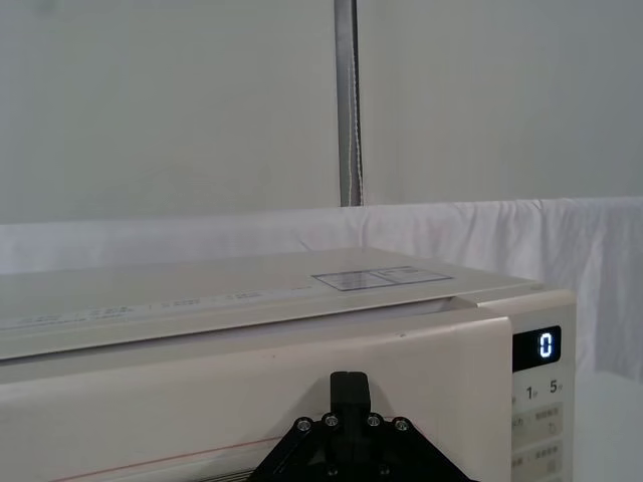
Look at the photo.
**How far back from the lens is the surface at <312, 139> (metres)? Round it.**
0.79 m

**In terms of distance to the camera, which is greater: the surface at <469, 178> or the surface at <175, 50>?**
the surface at <469, 178>

**What is the depth value of the surface at <613, 335> (metres)? Round it.**
0.79 m

**Which sits further from the lens, the surface at <210, 88> or the surface at <330, 358>?**
the surface at <210, 88>

**The surface at <613, 335> and the surface at <330, 358>: distance (metres)? Round it.**
0.85 m

**How far away does the surface at <140, 17> sit from the point where this was shot (metres)? Round it.**
0.67 m

**Find the real distance, not the image one, between the surface at <140, 17> and the surface at <312, 139>. In metres, please. Round it.**
0.36 m

**How far off is the surface at <210, 88> from the surface at <469, 178> (metres)? Round it.**
0.58 m

